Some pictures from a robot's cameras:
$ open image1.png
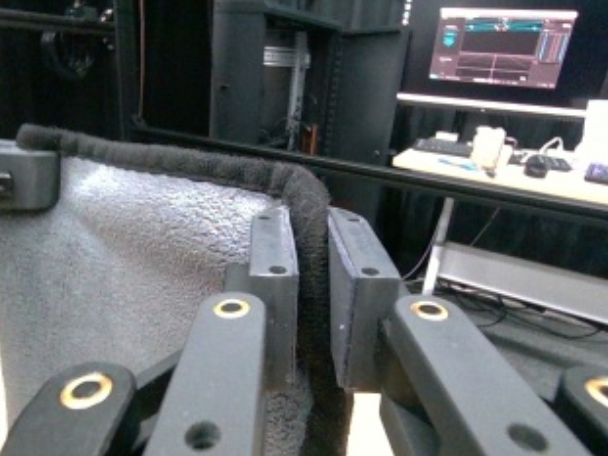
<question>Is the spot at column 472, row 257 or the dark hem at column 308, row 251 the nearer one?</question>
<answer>The dark hem at column 308, row 251.</answer>
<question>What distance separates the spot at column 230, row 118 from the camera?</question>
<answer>Roughly 151 cm.</answer>
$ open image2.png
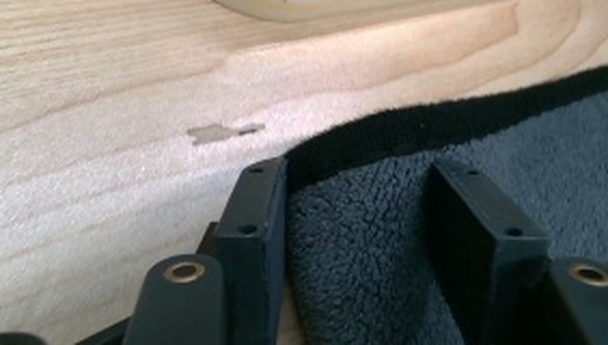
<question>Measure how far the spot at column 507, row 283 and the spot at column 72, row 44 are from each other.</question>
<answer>Roughly 11 cm.</answer>
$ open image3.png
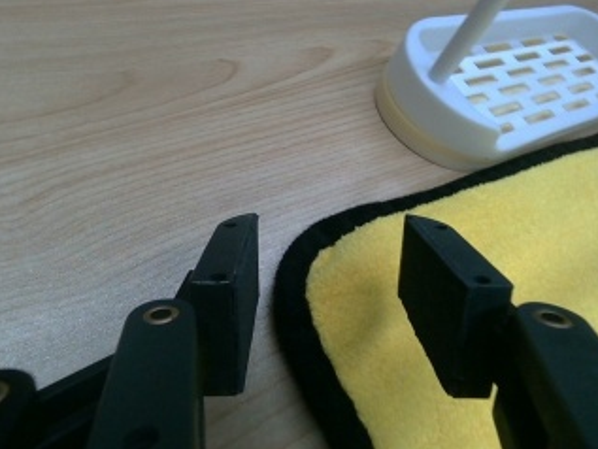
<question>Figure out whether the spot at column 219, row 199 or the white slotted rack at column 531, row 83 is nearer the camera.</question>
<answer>The spot at column 219, row 199.</answer>
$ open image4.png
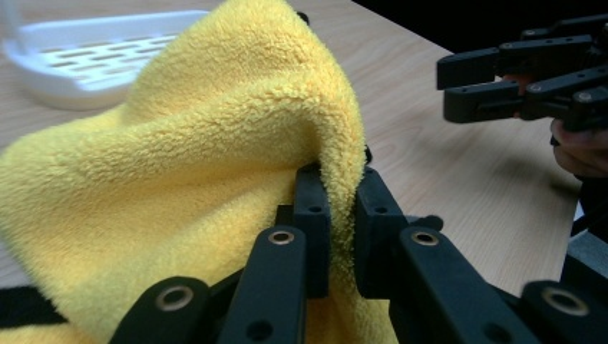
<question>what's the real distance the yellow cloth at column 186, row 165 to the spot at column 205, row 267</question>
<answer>Roughly 3 cm.</answer>
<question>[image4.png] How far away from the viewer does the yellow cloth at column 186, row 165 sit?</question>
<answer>Roughly 9 cm.</answer>
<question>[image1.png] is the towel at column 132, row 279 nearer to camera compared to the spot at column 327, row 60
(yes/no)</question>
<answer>Yes.</answer>
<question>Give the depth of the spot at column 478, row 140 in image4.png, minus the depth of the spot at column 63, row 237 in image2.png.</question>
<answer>19 cm.</answer>
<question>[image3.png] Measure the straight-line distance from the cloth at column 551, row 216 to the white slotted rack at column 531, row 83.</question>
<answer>Roughly 8 cm.</answer>
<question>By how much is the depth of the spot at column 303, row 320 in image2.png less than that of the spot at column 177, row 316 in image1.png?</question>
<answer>3 cm.</answer>
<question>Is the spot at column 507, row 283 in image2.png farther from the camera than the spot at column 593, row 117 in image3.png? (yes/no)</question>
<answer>No.</answer>
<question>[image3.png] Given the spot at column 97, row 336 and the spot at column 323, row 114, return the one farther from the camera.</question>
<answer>The spot at column 323, row 114.</answer>
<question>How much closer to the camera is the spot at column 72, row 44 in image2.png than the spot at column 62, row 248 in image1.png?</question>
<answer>5 cm.</answer>
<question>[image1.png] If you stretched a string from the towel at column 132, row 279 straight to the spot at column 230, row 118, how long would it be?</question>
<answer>Roughly 146 cm.</answer>
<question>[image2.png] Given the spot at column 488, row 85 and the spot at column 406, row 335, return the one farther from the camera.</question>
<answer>The spot at column 488, row 85.</answer>
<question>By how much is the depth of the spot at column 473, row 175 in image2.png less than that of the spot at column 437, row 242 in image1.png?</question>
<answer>148 cm.</answer>
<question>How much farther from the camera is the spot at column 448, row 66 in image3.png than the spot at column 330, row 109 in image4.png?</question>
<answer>6 cm.</answer>
